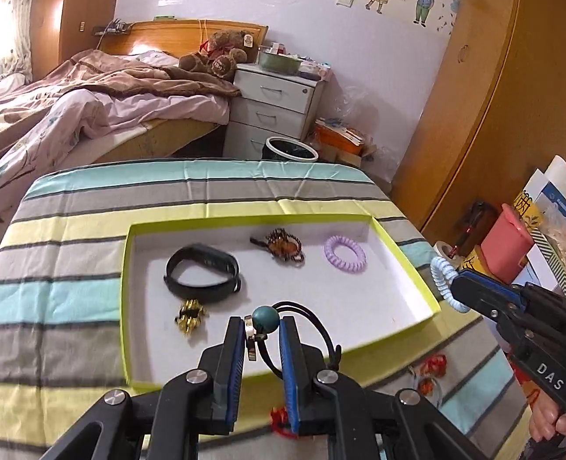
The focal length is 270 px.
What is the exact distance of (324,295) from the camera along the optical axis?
25.2cm

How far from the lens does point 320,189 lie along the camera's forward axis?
1.368 ft

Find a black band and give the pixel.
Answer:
(202, 272)

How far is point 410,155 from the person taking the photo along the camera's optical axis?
1455 millimetres

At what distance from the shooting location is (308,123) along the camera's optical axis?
4.341 feet

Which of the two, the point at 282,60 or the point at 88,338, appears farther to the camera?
the point at 282,60

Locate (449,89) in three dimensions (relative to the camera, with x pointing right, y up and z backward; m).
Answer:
(0.817, 0.704, -1.002)

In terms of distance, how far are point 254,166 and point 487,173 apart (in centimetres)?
89.2

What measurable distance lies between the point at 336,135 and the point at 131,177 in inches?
51.43

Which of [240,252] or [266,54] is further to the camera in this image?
[266,54]

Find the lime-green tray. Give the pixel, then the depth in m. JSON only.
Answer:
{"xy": [126, 299], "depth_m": 0.170}

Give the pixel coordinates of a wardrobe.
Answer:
[486, 101]

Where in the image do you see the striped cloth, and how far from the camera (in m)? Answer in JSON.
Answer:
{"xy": [47, 281], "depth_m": 0.174}

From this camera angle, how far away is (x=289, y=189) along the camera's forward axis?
1.290 feet

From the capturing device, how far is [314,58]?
1421 millimetres

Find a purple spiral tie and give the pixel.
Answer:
(346, 254)

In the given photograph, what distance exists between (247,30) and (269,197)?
1.539 m

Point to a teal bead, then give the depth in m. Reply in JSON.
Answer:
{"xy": [265, 319], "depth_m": 0.117}

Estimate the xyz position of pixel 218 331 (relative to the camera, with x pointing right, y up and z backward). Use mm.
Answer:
(-50, -79, -195)

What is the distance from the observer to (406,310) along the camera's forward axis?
10.42 inches

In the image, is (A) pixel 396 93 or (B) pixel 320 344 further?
(A) pixel 396 93

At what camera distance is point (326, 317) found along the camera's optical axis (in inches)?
9.16

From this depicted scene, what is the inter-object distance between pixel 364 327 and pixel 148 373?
0.190 meters
